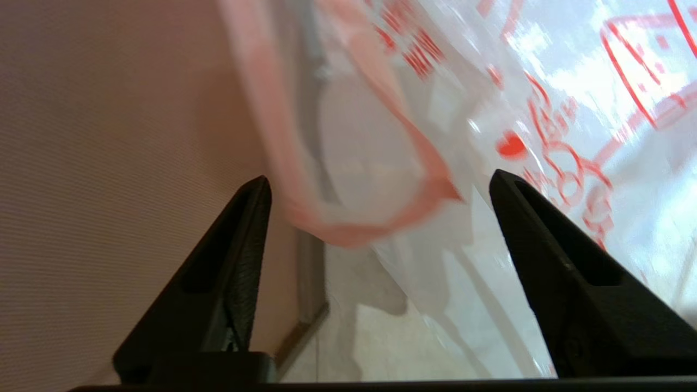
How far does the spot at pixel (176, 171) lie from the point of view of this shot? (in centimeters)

That's 18.3 centimeters.

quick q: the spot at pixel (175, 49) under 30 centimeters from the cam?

Yes.

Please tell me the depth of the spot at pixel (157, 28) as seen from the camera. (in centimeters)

About 16.3 centimeters from the camera.

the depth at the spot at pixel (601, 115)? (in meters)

0.220 meters from the camera.

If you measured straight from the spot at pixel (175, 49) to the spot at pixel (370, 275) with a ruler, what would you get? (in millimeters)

Close to 267 millimeters.

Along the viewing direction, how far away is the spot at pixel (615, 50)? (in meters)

I'd say 0.216 meters.

